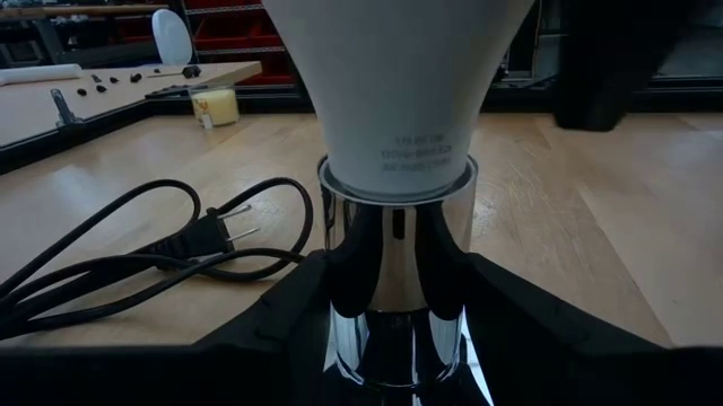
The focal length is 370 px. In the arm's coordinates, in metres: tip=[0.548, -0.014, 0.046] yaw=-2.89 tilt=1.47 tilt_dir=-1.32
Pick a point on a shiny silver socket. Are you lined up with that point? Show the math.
Shiny silver socket: pixel (395, 265)
Where the gripper would land if lowered vertically: (398, 376)
Offset right in the image ≈ -0.003 m
Offset up in the image ≈ -0.019 m (measured parallel to the ground, though from here the point appears above the landing spot)
Image right, in the arm's axes = (cos(yaw), sin(yaw)) = (cos(-2.89), sin(-2.89)) = (-0.969, -0.249)
Image up, in the arm's axes = (-sin(yaw), cos(yaw)) = (0.249, -0.969)
Move = offset right × image right + offset up × image up = -0.003 × (-0.969, -0.249) + (-0.019) × (0.249, -0.969) = (-0.002, 0.019) m
Goal = tip + move = (0.548, -0.014) + (-0.002, 0.019) = (0.546, 0.005) m
Distance to move = √((-0.002)² + 0.019²) = 0.019 m
Lined up (within 0.02 m)? 0.019 < 0.02, so yes
